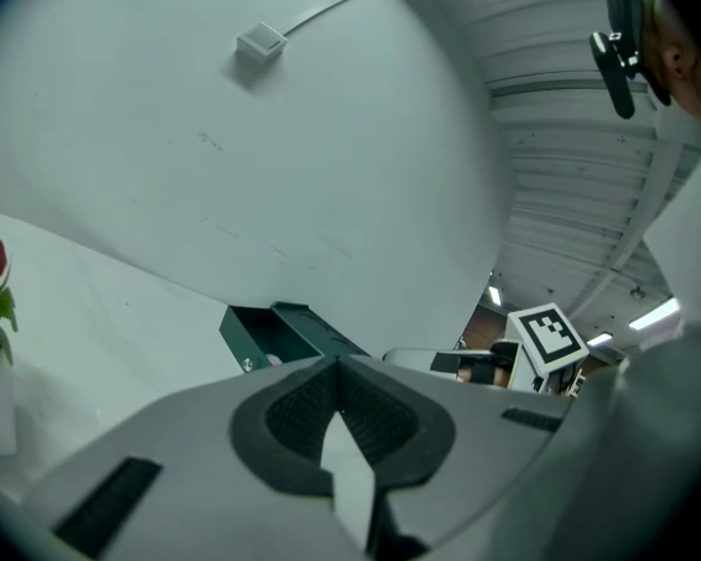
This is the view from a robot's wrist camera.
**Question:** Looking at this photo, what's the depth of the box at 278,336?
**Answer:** 0.398 m.

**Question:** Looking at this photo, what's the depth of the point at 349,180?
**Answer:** 0.481 m.

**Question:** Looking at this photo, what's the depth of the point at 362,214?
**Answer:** 0.542 m.

